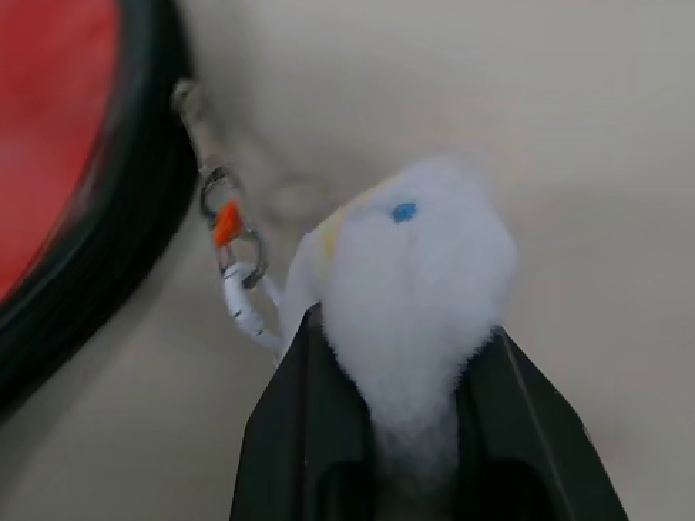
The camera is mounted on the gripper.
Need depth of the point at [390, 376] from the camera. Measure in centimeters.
6.4 centimeters
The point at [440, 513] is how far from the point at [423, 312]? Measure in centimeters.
2.4 centimeters
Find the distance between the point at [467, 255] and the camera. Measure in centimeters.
7.0 centimeters
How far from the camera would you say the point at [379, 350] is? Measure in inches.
2.5 inches
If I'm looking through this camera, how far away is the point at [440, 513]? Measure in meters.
0.066 meters
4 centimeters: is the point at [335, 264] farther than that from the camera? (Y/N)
Y
